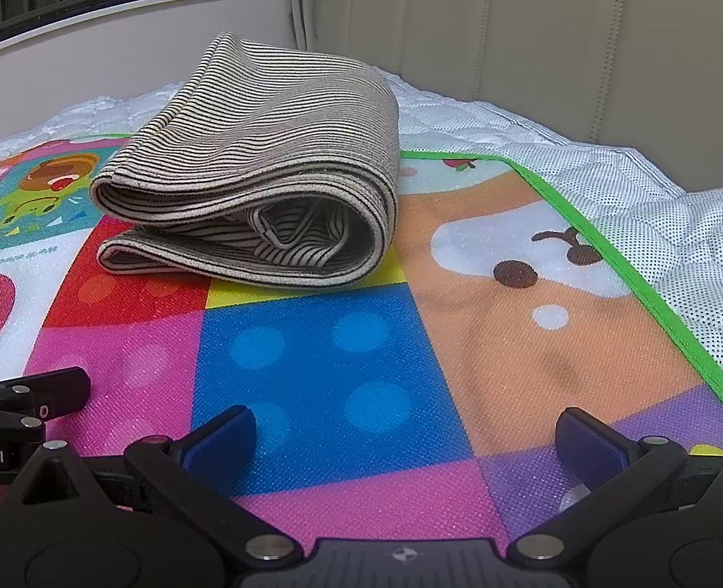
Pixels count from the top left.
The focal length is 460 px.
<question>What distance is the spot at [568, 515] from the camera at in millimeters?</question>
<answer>59 mm</answer>
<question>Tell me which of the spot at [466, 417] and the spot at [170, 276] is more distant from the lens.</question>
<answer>The spot at [170, 276]</answer>
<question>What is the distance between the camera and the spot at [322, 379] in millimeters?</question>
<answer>167 mm</answer>
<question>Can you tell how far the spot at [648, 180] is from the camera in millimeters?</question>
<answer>318 mm</answer>
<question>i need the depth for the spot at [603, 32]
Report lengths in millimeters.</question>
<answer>344 mm</answer>
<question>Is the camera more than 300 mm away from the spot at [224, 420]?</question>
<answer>No</answer>
